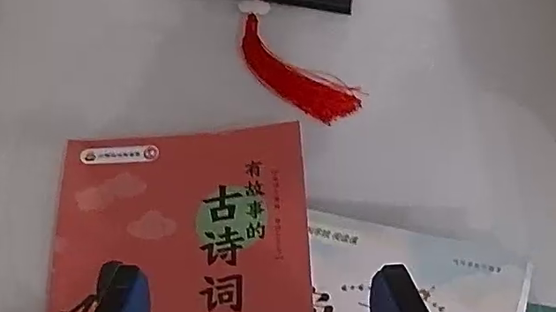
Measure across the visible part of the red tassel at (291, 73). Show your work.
True size ≈ 10.3 cm
Opposite edges: (242, 37), (347, 115)
Size in the image = √((347 − 242)² + (115 − 37)²) = 131 px
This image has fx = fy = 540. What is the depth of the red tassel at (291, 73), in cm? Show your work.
Depth = focal length × true size / size in the image = 540 × 10.3 / 131 = 42.5 cm
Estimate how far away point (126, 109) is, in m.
0.394
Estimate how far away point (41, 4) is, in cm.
45.6
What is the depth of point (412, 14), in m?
0.443
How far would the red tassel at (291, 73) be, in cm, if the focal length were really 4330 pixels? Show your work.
Depth = focal length × true size / size in the image = 4330 × 10.3 / 131 = 340.5 cm
